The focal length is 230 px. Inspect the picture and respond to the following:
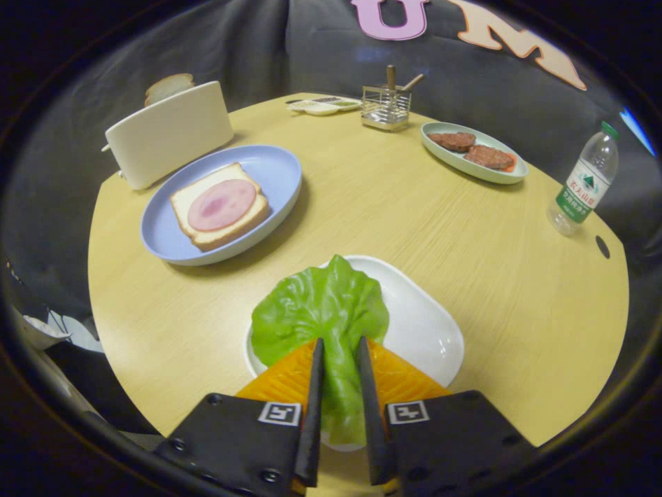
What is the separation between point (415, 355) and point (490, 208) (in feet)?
0.78

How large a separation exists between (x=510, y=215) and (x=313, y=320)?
0.951ft

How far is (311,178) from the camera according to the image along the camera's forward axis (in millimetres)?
302

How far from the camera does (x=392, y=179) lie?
29.1 centimetres

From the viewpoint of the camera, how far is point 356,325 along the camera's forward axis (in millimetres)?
147

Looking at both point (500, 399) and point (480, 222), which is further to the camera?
point (480, 222)

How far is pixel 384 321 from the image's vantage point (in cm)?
16.5

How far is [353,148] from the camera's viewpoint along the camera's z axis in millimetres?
348

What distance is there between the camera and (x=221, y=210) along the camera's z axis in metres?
0.23

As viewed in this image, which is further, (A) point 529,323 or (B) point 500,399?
(A) point 529,323

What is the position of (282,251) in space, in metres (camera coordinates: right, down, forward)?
(-0.049, 0.003, 0.228)

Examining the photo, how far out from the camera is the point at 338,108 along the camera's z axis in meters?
0.46

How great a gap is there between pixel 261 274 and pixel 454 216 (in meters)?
0.23

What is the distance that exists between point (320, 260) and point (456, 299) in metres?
0.14

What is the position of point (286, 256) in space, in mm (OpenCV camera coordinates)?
(-44, 9, 224)

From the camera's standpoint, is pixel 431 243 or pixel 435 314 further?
pixel 431 243

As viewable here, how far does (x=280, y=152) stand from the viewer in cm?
27.7

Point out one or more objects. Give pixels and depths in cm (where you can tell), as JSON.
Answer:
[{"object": "water bottle", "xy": [581, 183]}, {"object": "wire holder", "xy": [386, 107]}, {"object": "small flat tray", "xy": [323, 105], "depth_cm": 47.8}, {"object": "bread slice", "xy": [168, 86]}, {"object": "round wooden table", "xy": [451, 232], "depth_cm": 22.8}, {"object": "pale green dish", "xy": [476, 173], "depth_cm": 27.0}]
